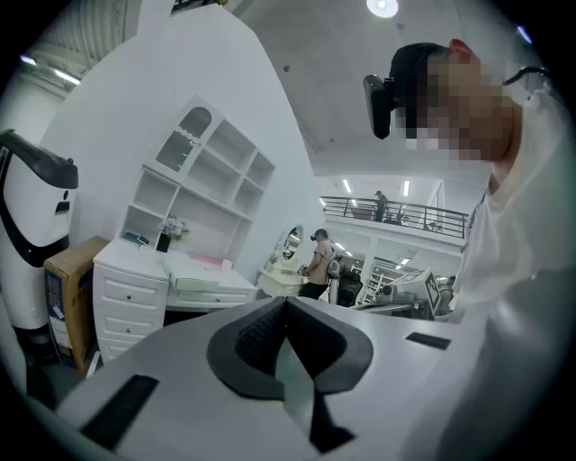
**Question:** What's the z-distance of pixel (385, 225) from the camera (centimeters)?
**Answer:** Approximately 364.4cm.

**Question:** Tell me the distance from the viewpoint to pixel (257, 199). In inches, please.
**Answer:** I'd estimate 52.6in.

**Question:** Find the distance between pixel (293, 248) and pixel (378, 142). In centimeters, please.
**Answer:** Around 508.7cm, point to point.

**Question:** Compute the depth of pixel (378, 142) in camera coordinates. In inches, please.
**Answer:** Approximately 152.6in.

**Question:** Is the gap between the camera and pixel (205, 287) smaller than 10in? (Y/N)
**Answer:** N

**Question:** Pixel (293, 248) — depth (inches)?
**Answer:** Pixel (293, 248) sits about 90.2in away.

